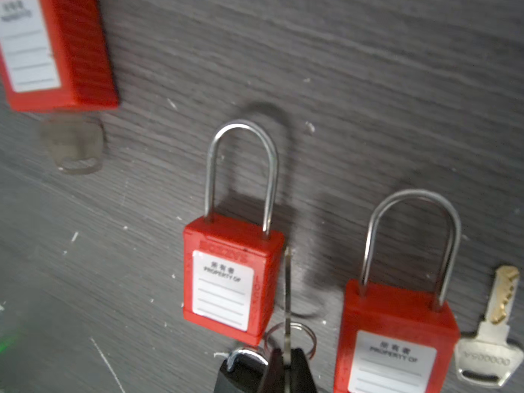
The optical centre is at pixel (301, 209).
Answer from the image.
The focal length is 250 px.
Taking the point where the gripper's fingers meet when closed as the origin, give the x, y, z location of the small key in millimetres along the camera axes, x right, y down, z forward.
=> 83, 5, 9
